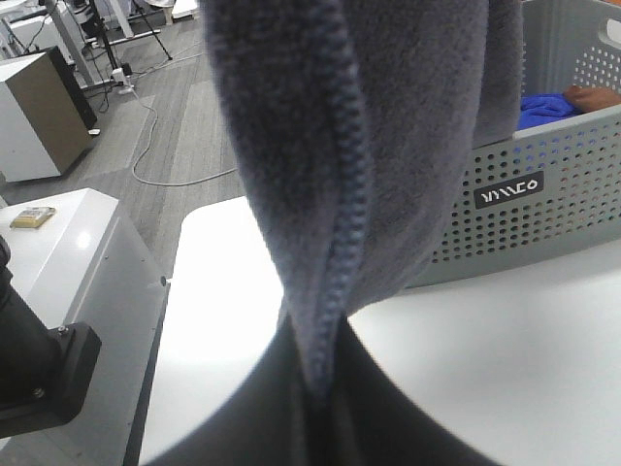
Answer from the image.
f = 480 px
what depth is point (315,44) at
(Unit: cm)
7.7 cm

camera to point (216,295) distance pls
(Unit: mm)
458 mm

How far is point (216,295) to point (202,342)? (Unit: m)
0.049 m

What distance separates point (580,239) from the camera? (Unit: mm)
408 mm

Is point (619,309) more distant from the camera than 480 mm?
no

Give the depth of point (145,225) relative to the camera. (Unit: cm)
183.9 cm

